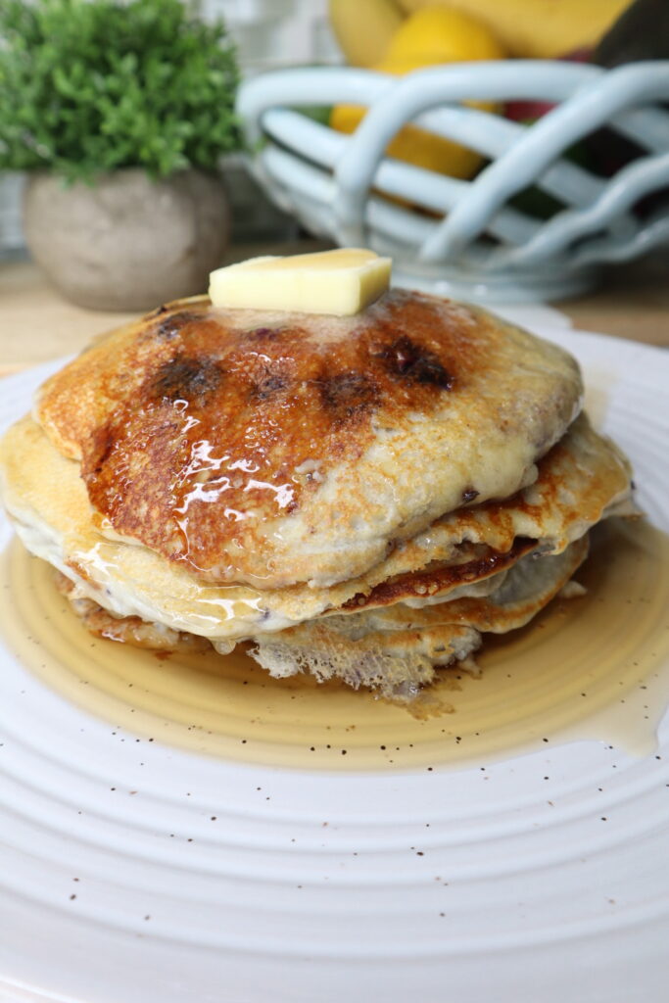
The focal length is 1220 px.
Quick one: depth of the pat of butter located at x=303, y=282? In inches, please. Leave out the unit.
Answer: 10.9
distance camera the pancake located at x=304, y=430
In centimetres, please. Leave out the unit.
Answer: 25.5
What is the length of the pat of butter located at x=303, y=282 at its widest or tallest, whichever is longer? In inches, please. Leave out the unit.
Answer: 1.6
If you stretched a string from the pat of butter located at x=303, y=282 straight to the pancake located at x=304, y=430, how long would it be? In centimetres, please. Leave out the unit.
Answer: 4.1
